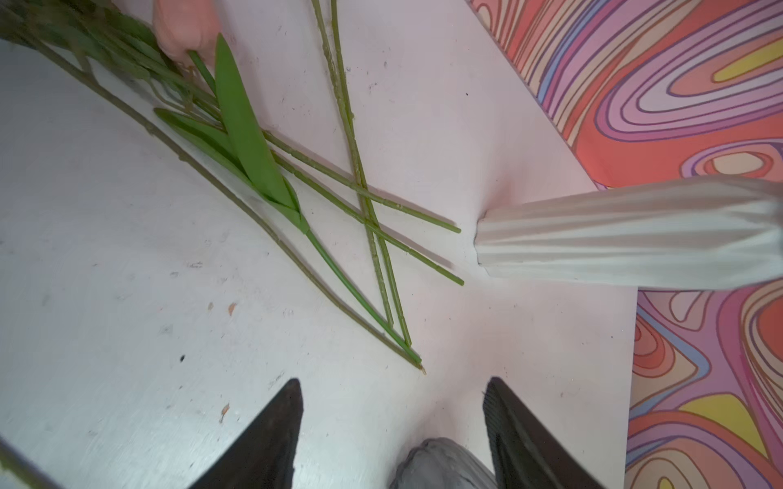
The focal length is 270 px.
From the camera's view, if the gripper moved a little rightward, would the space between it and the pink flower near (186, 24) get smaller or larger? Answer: larger
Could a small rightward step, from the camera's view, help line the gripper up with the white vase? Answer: yes
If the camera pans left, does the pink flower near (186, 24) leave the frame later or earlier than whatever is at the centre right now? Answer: later
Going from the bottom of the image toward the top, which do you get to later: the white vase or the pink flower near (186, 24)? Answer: the pink flower
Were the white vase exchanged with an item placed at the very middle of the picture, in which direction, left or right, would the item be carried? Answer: right
